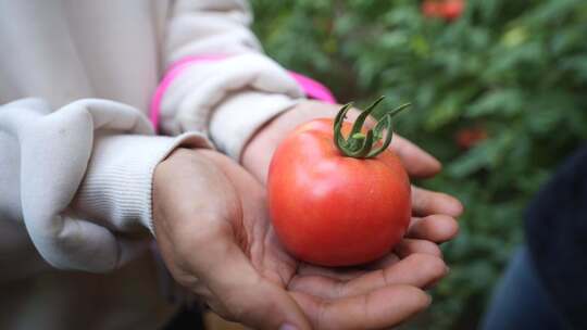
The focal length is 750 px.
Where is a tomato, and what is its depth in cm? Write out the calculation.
Location: (337, 195)
Edges: (291, 132), (381, 256)
Size in pixels = √((381 − 291)² + (256 − 132)²) = 153 px
Actual size ≈ 8.0 cm
Distance = focal length × actual size ÷ size in pixels = 750 × 8.0 ÷ 153 = 39.2 cm
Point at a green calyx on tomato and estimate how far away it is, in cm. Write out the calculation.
Location: (362, 139)
Edges: (336, 147), (410, 104)
Size in pixels = √((410 − 336)² + (147 − 104)²) = 86 px
Actual size ≈ 4.6 cm
Distance = focal length × actual size ÷ size in pixels = 750 × 4.6 ÷ 86 = 40.1 cm
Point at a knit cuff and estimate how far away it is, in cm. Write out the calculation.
Location: (126, 178)
Edges: (88, 216), (185, 134)
Size in pixels = √((185 − 88)² + (216 − 134)²) = 127 px
Actual size ≈ 6.7 cm
Distance = focal length × actual size ÷ size in pixels = 750 × 6.7 ÷ 127 = 39.6 cm
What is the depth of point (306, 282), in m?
0.40
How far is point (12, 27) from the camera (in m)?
0.40
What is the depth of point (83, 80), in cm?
43.1
